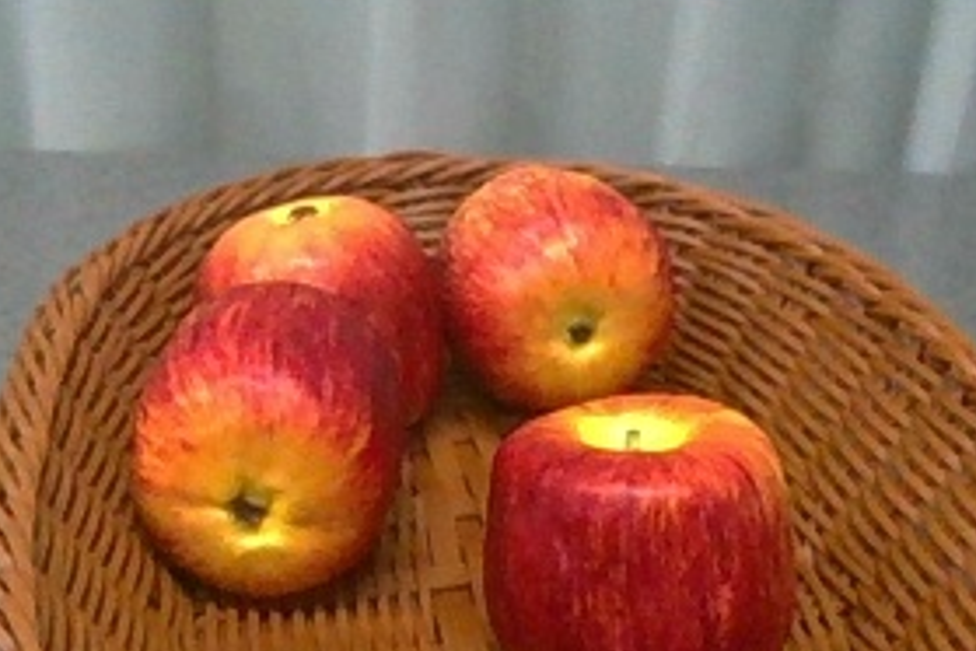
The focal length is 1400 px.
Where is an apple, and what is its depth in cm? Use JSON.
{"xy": [638, 558], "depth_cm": 26.9}
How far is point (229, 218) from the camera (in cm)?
42.2
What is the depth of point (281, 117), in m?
0.70
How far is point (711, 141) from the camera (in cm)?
67.4
